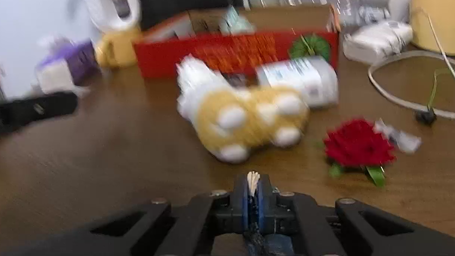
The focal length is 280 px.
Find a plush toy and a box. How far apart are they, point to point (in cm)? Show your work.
Plush toy: at (233, 121), depth ≈ 22.2 cm
Box: at (291, 40), depth ≈ 36.1 cm
Gap in the image plane ≈ 12.5 cm
Depth gap = 36.1 - 22.2 = 13.9 cm
Straight-line distance = √(gap in the image plane² + depth gap²) = √(12.5² + 13.9²) = 18.7 cm
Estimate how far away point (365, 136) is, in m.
0.215
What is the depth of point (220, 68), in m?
0.410
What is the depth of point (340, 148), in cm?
21.6
